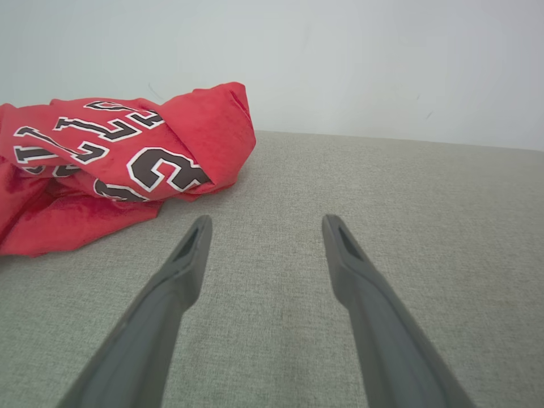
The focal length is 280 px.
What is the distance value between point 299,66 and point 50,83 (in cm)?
56.0

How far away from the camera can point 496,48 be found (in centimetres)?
50.8

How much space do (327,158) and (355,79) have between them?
0.293m

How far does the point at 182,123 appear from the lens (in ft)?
0.760

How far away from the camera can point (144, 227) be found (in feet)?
0.774

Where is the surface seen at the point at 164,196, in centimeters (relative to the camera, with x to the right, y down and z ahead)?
(-8.9, -0.6, 22.1)

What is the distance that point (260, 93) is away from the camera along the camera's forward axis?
22.81 inches

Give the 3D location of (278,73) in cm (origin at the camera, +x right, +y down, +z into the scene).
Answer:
(1.2, -26.3, 55.8)

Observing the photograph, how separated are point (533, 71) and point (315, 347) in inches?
27.23

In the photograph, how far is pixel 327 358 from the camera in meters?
0.160

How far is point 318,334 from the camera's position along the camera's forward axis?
17.1cm

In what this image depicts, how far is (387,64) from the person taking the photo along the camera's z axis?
53.7cm

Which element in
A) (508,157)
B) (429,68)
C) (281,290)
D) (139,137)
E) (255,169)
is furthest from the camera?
(429,68)

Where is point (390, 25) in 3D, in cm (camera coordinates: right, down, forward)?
(21.6, -32.6, 50.4)

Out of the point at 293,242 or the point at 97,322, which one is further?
the point at 293,242

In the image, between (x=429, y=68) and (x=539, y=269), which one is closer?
(x=539, y=269)

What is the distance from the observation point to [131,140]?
0.215 m

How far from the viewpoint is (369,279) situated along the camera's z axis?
77 mm

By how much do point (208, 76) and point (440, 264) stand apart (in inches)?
21.31

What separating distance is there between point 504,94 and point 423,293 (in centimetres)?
58.1

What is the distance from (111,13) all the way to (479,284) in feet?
2.333

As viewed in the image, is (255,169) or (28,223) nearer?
(28,223)

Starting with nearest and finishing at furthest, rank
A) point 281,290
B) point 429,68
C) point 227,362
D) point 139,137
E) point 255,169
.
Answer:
point 227,362 → point 281,290 → point 139,137 → point 255,169 → point 429,68
